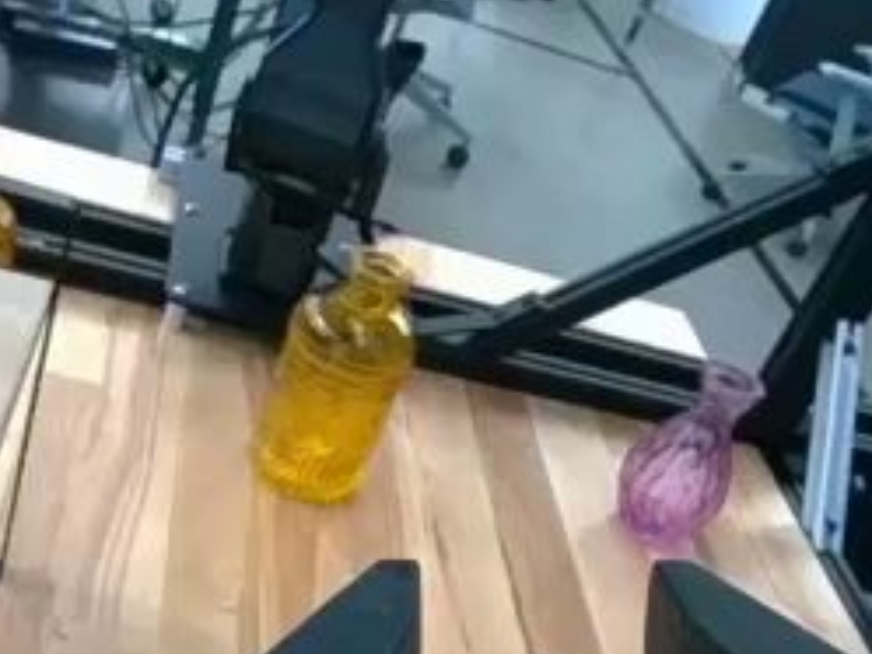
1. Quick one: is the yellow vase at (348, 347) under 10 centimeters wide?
Yes
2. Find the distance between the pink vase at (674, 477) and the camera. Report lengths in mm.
653
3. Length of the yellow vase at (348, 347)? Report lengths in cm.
13.3
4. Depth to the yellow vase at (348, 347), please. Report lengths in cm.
55.5
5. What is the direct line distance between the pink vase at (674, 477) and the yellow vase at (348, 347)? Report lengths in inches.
8.5
